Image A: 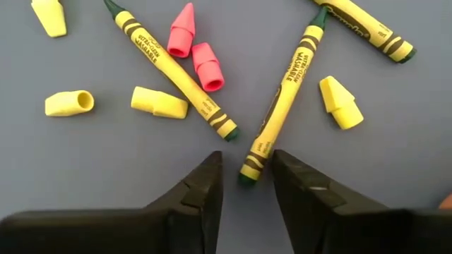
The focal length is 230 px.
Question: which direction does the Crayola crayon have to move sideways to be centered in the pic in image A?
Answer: Left

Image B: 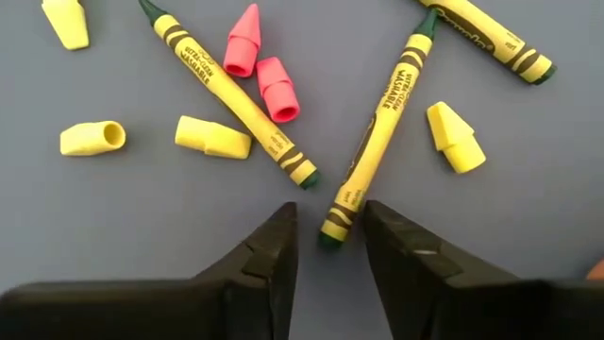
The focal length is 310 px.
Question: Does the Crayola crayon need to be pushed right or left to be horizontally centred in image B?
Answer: Left

